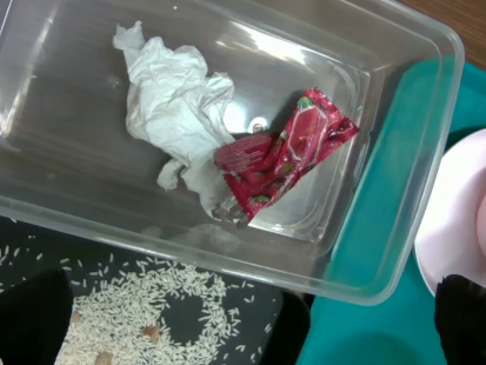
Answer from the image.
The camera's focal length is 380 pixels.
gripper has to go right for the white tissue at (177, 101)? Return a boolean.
false
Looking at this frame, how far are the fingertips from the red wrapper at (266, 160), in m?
approx. 0.200 m
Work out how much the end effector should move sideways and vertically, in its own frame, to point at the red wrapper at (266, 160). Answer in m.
0.009 m to the right, 0.061 m down
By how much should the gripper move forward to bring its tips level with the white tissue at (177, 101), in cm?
approx. 18.0 cm
